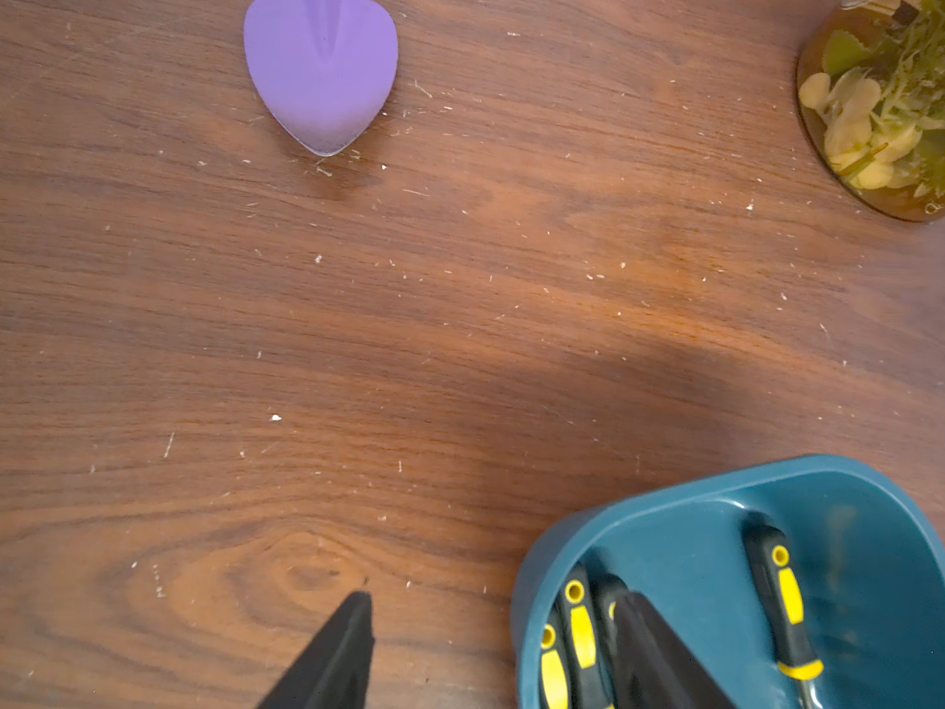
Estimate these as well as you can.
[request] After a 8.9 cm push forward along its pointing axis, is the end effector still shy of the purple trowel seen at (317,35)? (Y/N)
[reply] Y.
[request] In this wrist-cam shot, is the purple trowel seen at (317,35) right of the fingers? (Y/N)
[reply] N.
